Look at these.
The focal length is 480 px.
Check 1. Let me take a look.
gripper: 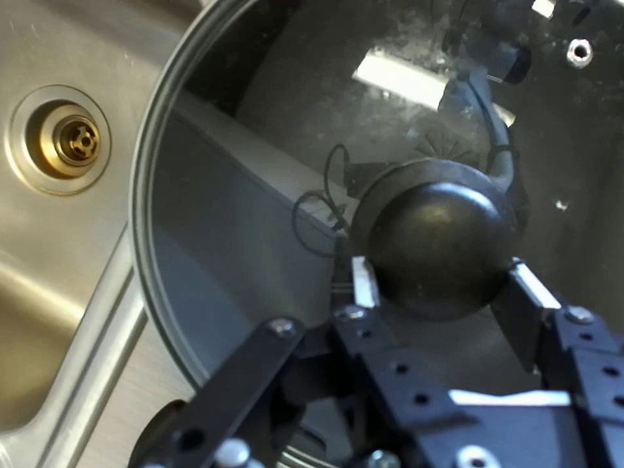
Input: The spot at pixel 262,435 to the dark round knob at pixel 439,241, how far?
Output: Straight line: 84 millimetres.
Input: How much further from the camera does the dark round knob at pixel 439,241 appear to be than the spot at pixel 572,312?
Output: About 29 millimetres.
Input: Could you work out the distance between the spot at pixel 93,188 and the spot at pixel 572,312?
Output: Straight line: 502 millimetres.
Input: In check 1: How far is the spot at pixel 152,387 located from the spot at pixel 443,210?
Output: About 274 millimetres.
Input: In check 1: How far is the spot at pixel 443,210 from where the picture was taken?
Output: Close to 151 millimetres.
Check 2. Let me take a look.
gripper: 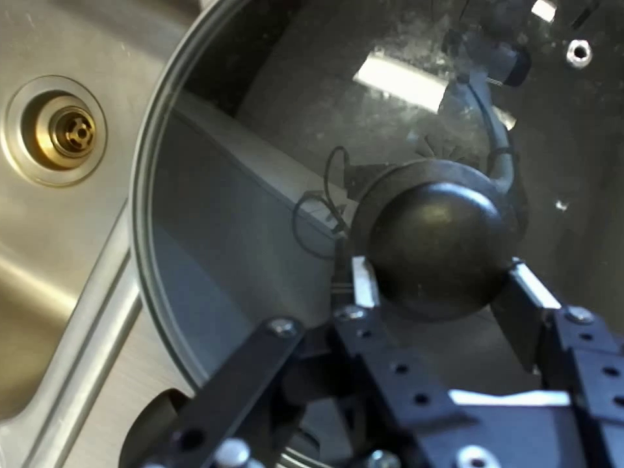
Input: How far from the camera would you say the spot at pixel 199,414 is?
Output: That's 90 millimetres.
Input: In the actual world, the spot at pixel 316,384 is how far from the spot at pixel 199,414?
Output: Approximately 33 millimetres.
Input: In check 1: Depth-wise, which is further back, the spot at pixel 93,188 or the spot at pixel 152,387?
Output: The spot at pixel 93,188 sits farther back.
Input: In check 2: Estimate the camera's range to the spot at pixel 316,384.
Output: The spot at pixel 316,384 sits about 116 millimetres away.
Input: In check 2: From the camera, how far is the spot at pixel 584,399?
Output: Estimated at 88 millimetres.
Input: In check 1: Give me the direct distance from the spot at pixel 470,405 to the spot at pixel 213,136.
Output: My estimate is 159 millimetres.
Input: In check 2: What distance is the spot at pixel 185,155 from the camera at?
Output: Estimated at 212 millimetres.
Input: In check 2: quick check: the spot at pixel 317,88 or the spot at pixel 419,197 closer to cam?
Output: The spot at pixel 419,197 is in front.
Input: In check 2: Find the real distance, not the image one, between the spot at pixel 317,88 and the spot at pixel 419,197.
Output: Around 77 millimetres, point to point.
